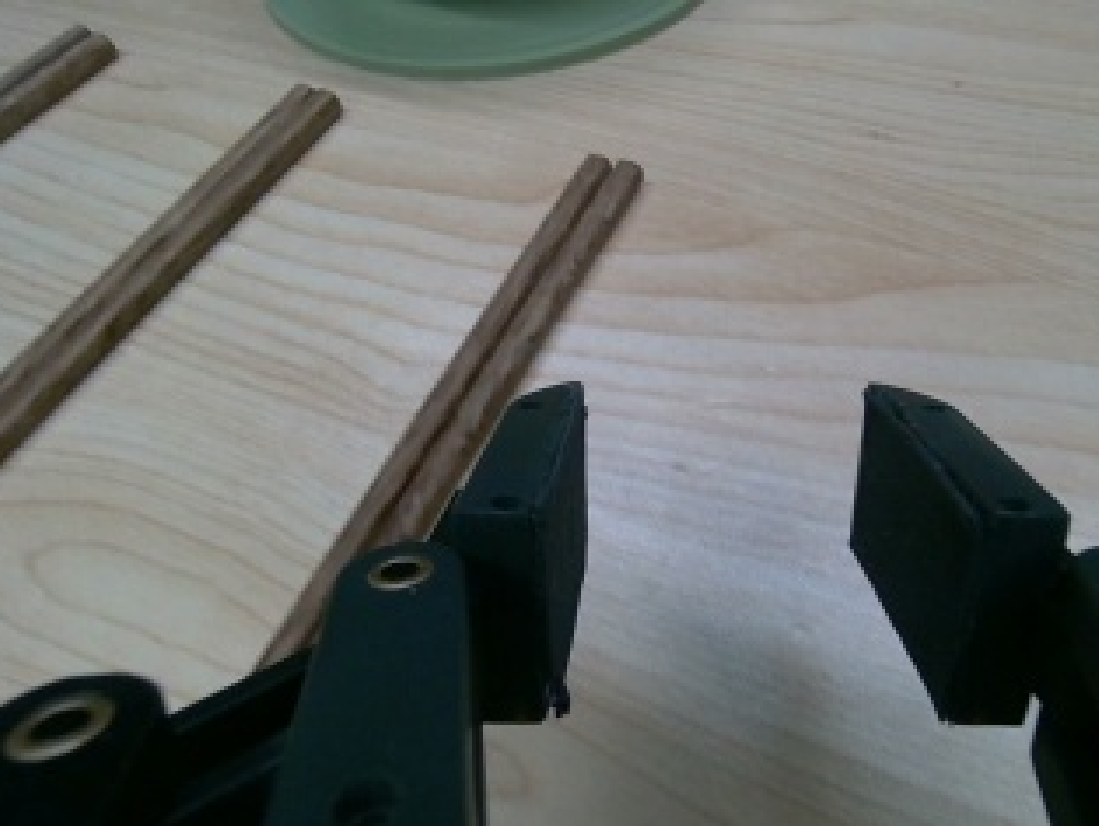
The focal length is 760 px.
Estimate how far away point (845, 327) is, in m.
0.165
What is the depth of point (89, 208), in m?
0.194
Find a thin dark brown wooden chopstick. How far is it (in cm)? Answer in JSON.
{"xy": [8, 411], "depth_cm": 15.4}
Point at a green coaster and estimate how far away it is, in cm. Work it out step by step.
Pixel: (456, 40)
Opposite edges: (295, 38), (645, 38)
Size in the image = 645 - 295 = 350 px
Real size ≈ 10.7 cm
Depth = focal length × real size / size in the image = 760 × 10.7 / 350 = 23.2 cm
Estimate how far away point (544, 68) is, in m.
0.221
